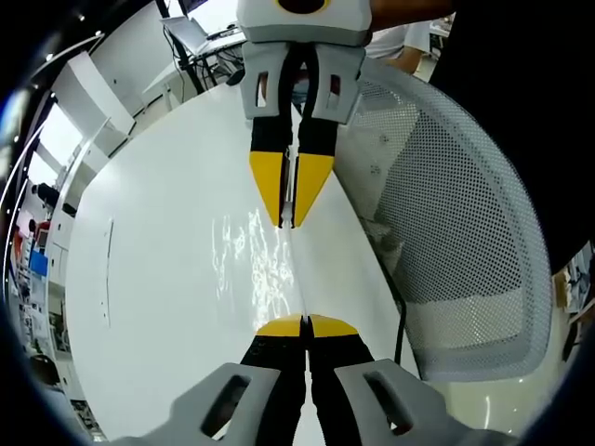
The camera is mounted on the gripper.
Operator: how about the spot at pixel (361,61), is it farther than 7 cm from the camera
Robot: Yes
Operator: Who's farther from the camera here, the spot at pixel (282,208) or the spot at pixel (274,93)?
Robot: spot at pixel (282,208)
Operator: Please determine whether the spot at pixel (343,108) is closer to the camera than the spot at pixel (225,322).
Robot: Yes
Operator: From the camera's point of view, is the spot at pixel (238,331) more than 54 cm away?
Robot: No
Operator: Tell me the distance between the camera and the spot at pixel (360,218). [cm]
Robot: 30.1
